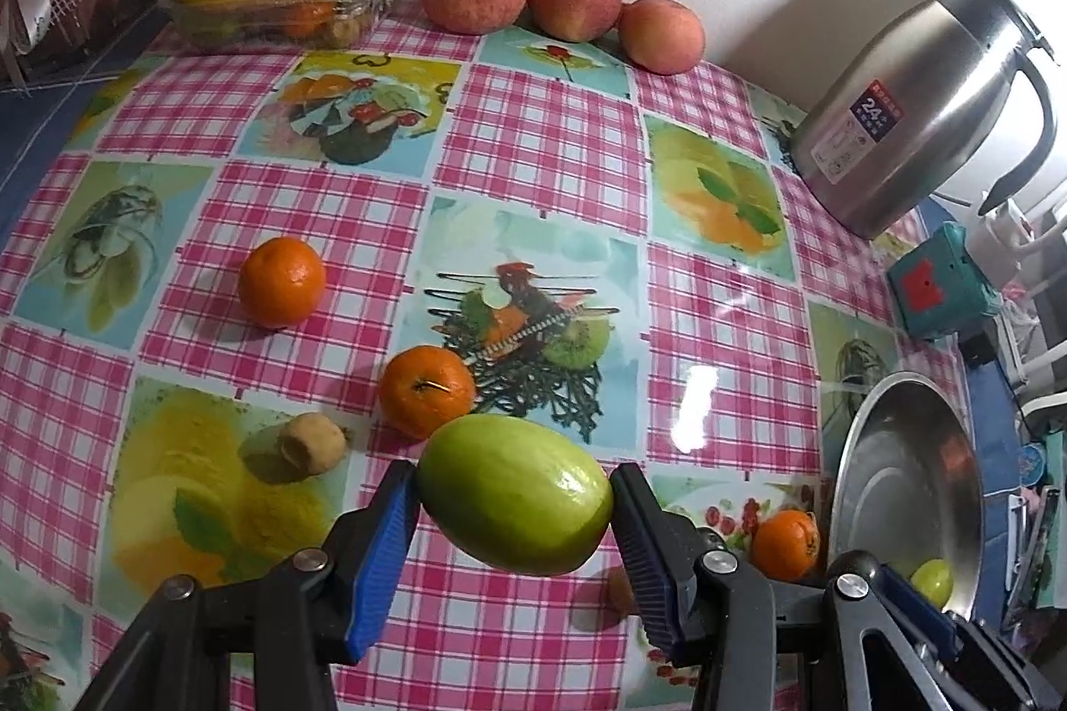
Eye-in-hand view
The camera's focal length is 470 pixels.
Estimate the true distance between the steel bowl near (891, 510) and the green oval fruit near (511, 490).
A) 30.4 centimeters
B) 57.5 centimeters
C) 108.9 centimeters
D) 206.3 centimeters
A) 30.4 centimeters
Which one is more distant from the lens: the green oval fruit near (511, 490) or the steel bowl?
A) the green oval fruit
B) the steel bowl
B) the steel bowl
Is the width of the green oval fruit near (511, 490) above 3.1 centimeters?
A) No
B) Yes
B) Yes
